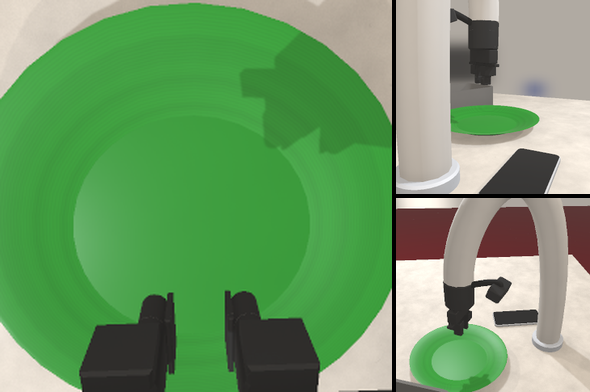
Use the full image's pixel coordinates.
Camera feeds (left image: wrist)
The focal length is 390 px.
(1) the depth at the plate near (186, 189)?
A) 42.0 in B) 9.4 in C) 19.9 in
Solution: B)
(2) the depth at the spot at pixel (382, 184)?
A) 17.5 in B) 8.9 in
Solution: B)
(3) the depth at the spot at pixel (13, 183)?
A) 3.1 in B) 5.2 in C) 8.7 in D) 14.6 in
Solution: C)
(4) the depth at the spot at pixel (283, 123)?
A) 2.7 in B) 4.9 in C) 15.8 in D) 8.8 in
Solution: D)
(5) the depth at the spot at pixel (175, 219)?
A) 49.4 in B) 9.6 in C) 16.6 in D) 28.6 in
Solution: B)
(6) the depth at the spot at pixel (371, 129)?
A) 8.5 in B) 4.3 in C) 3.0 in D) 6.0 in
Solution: A)
